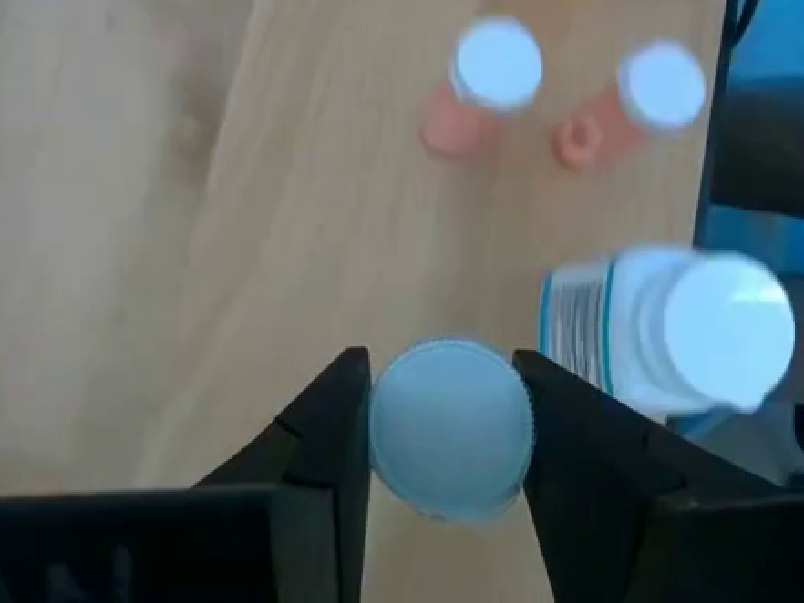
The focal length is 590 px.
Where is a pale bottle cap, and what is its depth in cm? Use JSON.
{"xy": [449, 427], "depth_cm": 9.1}
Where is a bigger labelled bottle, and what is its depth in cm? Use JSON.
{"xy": [668, 330], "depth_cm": 15.1}
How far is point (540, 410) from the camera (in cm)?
8.8
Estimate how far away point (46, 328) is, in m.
0.245
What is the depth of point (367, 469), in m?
0.096
